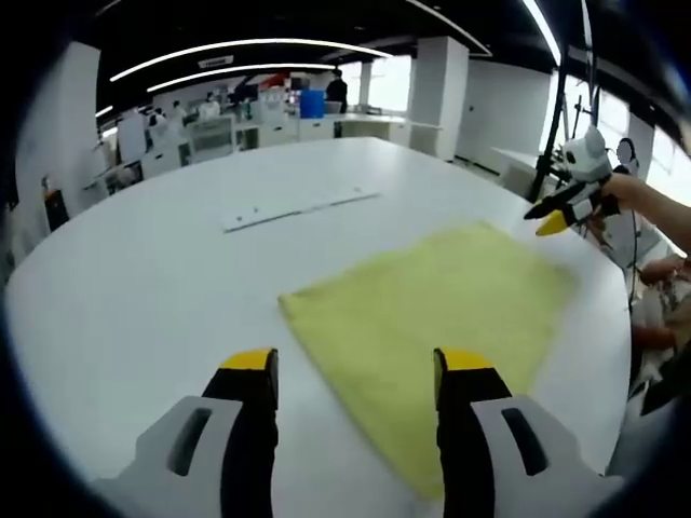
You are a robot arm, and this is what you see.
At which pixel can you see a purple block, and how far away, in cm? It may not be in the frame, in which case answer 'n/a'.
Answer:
n/a
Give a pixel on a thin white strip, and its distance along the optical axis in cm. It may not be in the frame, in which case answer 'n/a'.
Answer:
(297, 205), 37.2cm
